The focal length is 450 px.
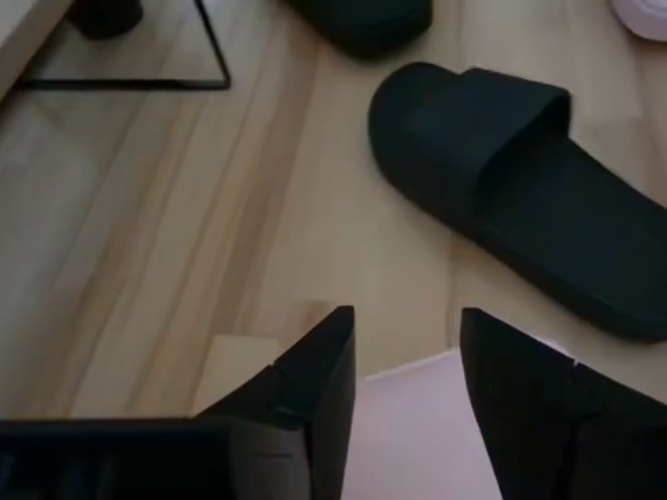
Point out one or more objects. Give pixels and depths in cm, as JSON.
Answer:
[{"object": "pale pink slide", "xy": [420, 418], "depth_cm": 21.6}]

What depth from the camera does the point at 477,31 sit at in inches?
14.62

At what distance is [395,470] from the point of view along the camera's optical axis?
201mm

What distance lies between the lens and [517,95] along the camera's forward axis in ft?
0.827

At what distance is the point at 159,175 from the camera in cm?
34.1

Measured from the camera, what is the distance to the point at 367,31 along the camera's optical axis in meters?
0.349

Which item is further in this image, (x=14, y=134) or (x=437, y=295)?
(x=14, y=134)

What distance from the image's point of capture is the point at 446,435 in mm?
207

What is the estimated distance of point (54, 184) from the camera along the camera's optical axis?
1.154ft

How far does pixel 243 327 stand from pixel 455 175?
151 millimetres

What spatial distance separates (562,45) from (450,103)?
0.166 m

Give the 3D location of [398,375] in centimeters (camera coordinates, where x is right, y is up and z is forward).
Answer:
(3.6, -6.9, 24.3)

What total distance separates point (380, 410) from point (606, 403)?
0.181 meters

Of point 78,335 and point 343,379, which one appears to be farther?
point 78,335

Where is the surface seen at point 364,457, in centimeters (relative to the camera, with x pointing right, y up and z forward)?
(1.5, -9.6, 20.6)

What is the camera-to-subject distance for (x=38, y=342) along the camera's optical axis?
28.7 cm

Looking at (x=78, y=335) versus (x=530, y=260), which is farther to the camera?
(x=78, y=335)

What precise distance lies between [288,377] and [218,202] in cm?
26.7
